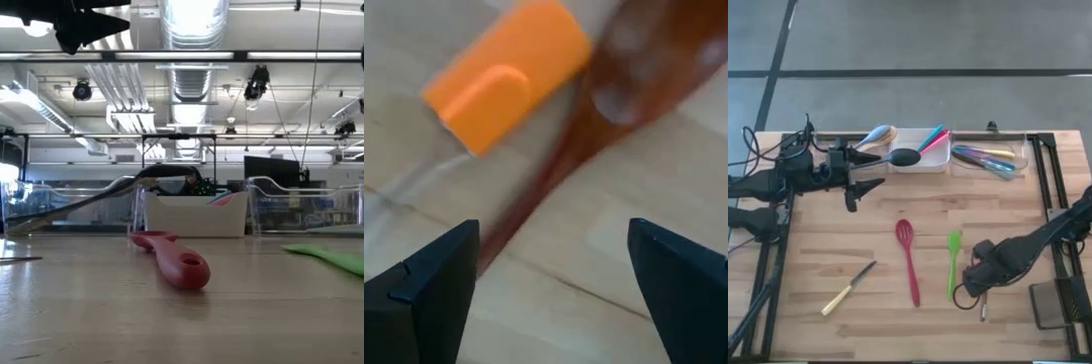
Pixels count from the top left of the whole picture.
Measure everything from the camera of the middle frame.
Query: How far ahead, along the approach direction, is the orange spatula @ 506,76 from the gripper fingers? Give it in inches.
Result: about 1.1in
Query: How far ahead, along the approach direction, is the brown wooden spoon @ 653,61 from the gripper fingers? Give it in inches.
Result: about 1.0in
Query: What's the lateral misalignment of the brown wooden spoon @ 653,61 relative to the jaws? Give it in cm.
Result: right: 3.2cm
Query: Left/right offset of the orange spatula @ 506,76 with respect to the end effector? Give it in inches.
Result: left: 0.7in
